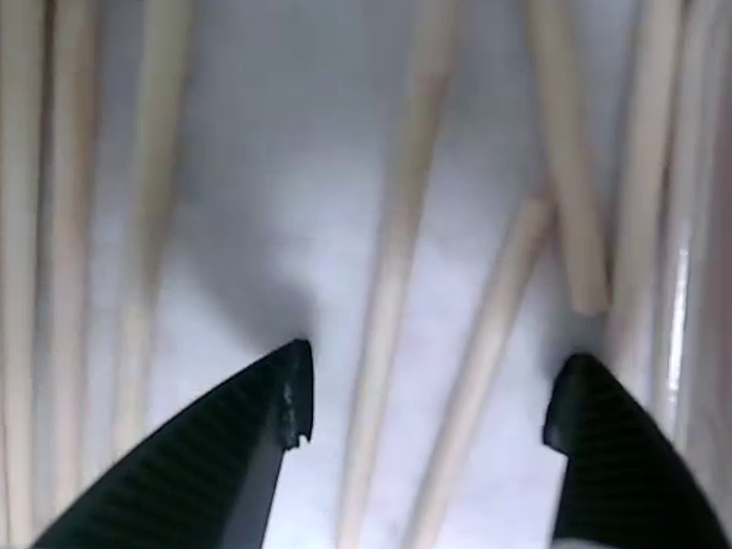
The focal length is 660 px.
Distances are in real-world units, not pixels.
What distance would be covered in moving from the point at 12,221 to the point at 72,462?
52mm

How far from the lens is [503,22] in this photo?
0.301 ft

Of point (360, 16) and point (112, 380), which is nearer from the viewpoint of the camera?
point (360, 16)

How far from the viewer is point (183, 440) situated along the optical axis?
99mm

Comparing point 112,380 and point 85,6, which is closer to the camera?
point 85,6

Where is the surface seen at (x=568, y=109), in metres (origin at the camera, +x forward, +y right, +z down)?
(0.096, 0.029, -0.023)

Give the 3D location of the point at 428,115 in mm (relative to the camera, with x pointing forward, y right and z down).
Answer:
(98, 9, -23)

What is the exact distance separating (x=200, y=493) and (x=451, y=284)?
0.05 metres

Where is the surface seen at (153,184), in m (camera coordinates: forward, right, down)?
(0.104, -0.033, -0.014)

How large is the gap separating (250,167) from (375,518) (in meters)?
0.08

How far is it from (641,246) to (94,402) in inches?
3.96

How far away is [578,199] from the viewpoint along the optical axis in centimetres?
10.2

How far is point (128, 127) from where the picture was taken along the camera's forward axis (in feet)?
0.33

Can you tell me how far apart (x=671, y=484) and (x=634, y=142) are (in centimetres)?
4.8

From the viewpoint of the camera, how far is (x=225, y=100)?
96 millimetres

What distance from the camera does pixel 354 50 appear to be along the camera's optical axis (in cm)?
9.3

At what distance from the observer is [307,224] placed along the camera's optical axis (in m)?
0.11

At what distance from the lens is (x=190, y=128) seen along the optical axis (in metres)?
0.10

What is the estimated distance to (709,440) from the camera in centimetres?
12.2

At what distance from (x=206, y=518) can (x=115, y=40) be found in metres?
0.07

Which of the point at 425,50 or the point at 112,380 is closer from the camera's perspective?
the point at 425,50
